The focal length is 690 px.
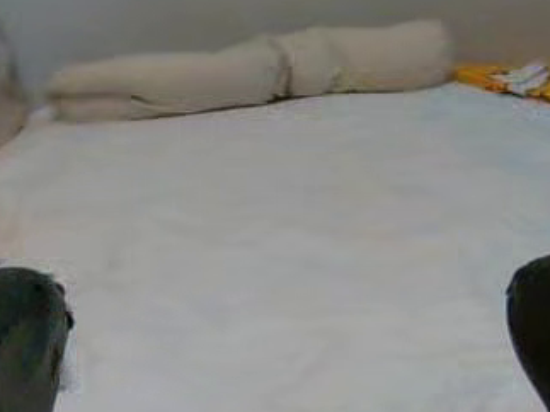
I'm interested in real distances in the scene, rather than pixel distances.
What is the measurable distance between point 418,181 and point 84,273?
44.1 cm

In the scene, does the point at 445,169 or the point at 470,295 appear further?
the point at 445,169

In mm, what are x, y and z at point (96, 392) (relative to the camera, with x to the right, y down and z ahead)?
(-129, 134, 487)

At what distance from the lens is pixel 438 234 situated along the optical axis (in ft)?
2.406

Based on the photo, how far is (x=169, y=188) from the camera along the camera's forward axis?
94.2cm

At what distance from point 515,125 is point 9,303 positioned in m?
1.131

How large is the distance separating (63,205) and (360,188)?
1.264ft

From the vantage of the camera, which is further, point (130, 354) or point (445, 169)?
point (445, 169)

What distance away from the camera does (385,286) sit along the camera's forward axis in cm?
62.1

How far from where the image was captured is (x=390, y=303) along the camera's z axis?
589 millimetres

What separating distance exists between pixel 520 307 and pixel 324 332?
460mm

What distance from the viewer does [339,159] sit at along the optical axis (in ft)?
3.309

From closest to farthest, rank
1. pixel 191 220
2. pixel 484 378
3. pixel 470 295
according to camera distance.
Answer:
pixel 484 378, pixel 470 295, pixel 191 220

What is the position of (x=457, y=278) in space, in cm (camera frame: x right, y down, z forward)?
(16.3, 6.6, 62.8)

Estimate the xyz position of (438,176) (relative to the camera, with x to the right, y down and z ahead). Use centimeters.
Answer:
(21.0, -3.7, 91.0)

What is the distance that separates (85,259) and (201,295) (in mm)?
170

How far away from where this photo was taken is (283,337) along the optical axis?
21.47 inches

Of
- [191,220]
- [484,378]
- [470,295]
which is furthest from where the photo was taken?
[191,220]

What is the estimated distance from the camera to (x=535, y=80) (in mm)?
1349

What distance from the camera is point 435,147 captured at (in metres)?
1.036

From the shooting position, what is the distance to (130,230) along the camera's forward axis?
0.799 metres

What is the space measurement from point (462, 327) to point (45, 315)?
0.497 metres

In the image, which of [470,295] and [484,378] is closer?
[484,378]
